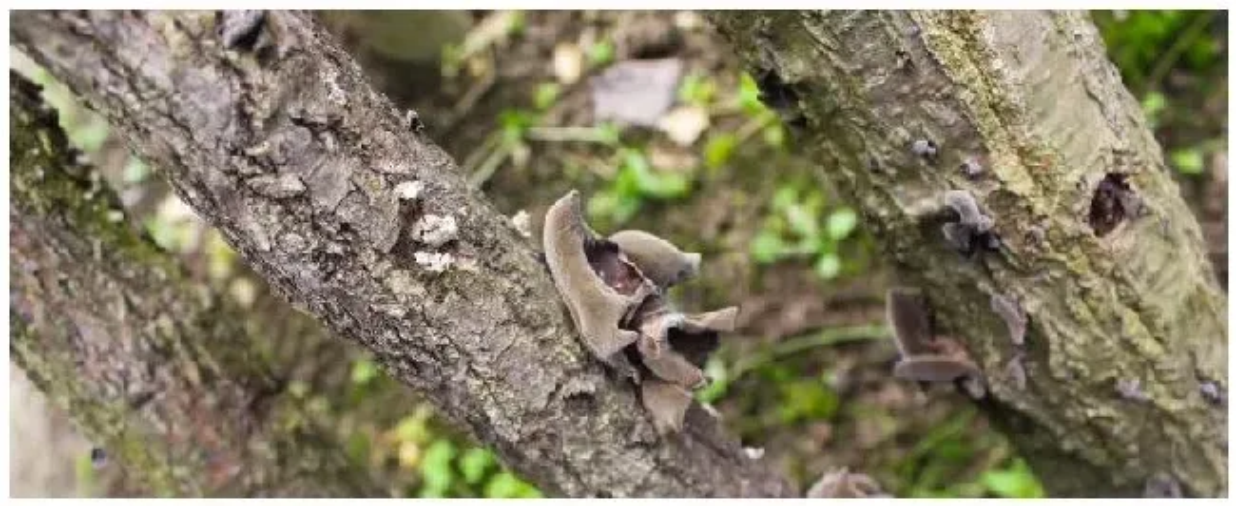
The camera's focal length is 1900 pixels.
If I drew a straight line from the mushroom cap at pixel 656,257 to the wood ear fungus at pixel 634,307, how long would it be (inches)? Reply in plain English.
Straight-line distance, the mushroom cap at pixel 656,257 to the wood ear fungus at pixel 634,307: 1.4in.

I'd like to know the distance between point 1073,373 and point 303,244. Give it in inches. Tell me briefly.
The estimated distance from point 303,244 to point 1073,373 is 14.4in.

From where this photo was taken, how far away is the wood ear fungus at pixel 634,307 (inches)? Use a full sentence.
The distance from the camera to the wood ear fungus at pixel 634,307 comes out to 28.6in.

